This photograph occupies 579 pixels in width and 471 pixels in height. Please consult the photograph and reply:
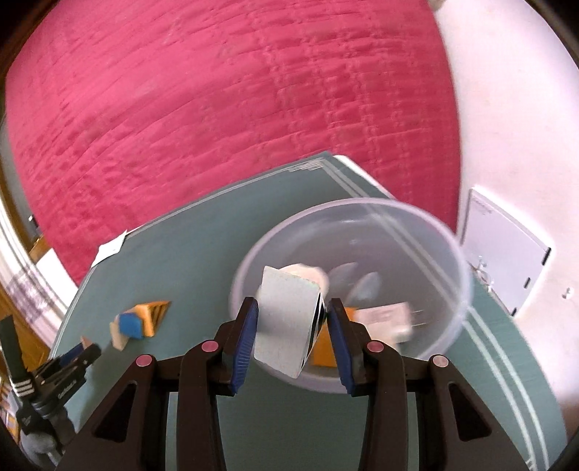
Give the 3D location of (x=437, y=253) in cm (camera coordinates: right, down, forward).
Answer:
(15.4, 1.8, 19.7)

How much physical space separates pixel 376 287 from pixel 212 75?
0.571 metres

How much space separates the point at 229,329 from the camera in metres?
0.088

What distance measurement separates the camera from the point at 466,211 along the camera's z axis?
694 mm

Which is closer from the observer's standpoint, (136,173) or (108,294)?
(108,294)

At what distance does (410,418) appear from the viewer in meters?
0.102

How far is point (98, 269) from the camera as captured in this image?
18.00 inches

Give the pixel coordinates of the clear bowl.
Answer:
[429, 231]

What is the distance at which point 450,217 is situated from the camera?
0.737 m

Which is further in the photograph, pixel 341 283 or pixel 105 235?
pixel 105 235

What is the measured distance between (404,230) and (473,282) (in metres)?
0.106

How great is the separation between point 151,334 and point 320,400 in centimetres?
22.1

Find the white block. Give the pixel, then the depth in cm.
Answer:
[287,323], 10.6 cm

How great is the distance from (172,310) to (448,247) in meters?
0.333

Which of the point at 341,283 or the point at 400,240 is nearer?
the point at 341,283

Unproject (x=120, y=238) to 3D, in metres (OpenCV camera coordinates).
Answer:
(-0.509, 0.005, 0.540)

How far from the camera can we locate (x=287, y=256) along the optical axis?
0.872 feet

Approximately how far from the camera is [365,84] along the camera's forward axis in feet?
1.574

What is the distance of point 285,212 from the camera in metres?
0.373
